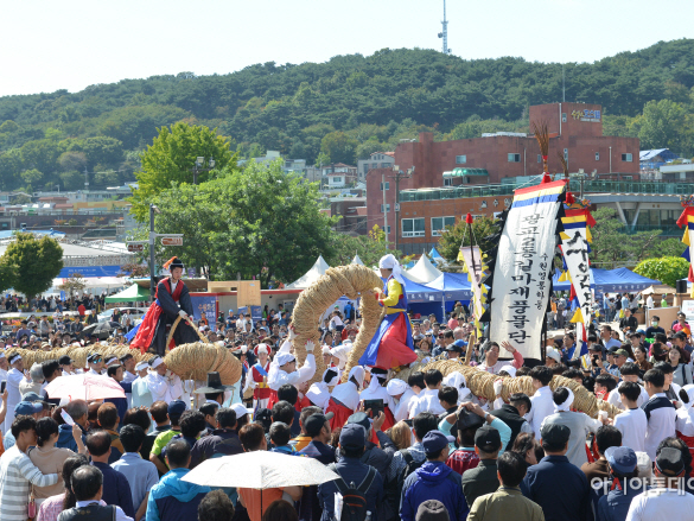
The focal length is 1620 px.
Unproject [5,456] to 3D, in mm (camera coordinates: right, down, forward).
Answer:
(-2455, 1407, 11664)

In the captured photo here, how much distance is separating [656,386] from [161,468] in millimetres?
4219

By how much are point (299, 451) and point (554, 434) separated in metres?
2.07

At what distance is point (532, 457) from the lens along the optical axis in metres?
11.2

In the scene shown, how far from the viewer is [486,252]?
22.1m

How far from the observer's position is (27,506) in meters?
11.5

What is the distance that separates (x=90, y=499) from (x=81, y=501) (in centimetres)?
6

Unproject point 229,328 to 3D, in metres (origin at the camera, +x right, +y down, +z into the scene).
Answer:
(-3.17, 1.83, 43.83)

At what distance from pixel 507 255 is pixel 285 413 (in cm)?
824

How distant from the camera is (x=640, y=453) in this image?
1011 centimetres

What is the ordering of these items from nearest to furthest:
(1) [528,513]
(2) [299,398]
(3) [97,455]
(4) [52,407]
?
(1) [528,513], (3) [97,455], (4) [52,407], (2) [299,398]

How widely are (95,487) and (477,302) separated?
1815 centimetres

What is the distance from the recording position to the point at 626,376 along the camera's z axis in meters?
14.3

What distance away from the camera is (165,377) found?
19.0 metres

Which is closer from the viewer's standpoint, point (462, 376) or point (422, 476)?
point (422, 476)

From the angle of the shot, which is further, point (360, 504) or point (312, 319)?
point (312, 319)

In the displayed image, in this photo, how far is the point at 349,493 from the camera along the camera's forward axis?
34.0 ft

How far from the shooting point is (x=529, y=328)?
19.7 meters

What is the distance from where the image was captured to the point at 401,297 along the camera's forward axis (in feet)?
65.3

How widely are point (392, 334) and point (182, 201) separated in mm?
56223

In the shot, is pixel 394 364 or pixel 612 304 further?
pixel 612 304

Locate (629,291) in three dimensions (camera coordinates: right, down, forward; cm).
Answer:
(999, 109, 5745)

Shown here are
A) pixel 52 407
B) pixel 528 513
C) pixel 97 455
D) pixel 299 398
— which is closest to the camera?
pixel 528 513
